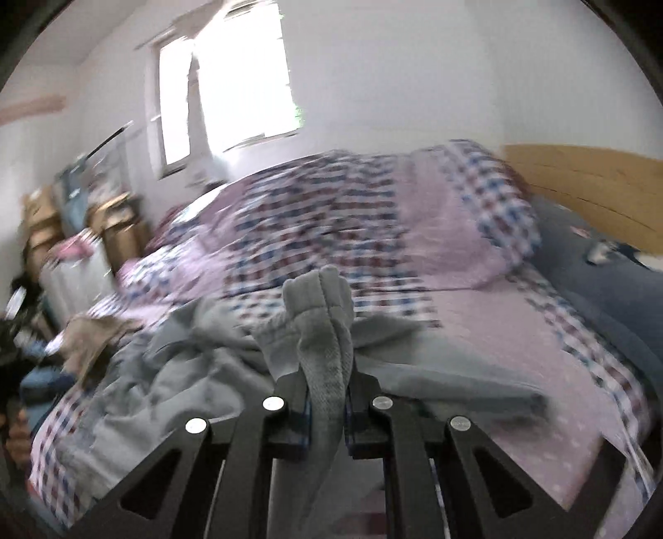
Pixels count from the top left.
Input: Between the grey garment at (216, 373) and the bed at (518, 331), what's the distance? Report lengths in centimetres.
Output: 51.1 centimeters
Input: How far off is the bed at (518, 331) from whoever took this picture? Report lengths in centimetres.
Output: 36.5 centimeters
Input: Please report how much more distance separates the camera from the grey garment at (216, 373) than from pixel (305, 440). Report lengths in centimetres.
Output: 25.6 centimeters
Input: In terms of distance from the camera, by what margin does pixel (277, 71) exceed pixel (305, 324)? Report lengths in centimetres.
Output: 92.1 centimeters
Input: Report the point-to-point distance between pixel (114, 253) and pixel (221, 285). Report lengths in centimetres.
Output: 115.3 centimeters
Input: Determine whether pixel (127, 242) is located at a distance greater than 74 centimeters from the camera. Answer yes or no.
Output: Yes
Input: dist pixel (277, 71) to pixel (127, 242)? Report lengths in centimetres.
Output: 135.0 centimeters
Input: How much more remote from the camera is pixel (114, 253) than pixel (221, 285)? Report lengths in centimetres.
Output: 48.7 centimeters
